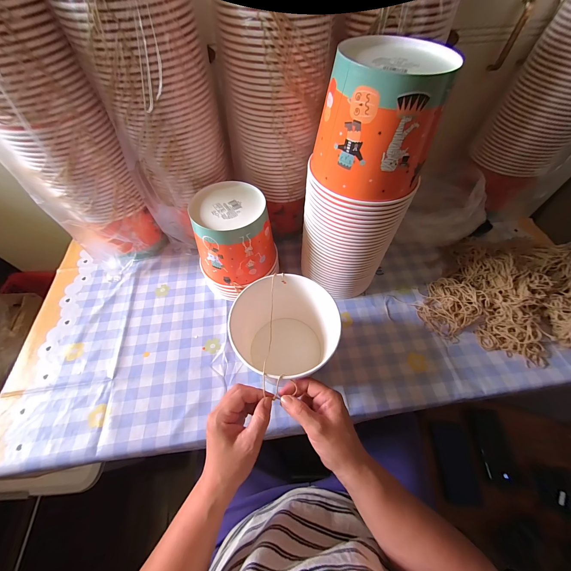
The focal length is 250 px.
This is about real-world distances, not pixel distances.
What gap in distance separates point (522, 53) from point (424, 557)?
0.870 meters

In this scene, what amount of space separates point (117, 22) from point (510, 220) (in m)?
0.881

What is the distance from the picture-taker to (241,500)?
0.471 m

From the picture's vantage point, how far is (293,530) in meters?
0.326

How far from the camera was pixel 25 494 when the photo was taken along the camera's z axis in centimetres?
63.8

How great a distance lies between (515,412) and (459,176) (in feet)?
2.549

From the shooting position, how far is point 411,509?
0.283 meters

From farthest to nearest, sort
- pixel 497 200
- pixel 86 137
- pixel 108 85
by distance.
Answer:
pixel 497 200 > pixel 86 137 > pixel 108 85

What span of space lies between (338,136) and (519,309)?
1.590 ft

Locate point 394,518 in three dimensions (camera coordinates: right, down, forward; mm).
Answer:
(122, 260, 277)

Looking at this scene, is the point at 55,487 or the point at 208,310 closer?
the point at 208,310

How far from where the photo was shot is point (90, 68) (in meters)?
0.330

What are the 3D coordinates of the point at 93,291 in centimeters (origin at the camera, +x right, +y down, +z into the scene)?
(-43.6, 1.4, 56.2)

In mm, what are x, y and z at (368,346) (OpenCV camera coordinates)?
(161, 119, 481)

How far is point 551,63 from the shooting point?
0.429m

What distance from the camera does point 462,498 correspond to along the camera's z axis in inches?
22.92

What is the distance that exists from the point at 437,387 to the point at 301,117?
0.510m

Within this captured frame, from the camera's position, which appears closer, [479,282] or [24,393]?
[24,393]

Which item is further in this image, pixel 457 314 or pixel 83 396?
pixel 457 314

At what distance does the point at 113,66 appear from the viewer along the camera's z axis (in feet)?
1.042

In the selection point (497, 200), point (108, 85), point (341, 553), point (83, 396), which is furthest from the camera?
point (497, 200)

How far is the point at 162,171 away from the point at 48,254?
2.767ft

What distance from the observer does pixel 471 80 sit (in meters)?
0.546
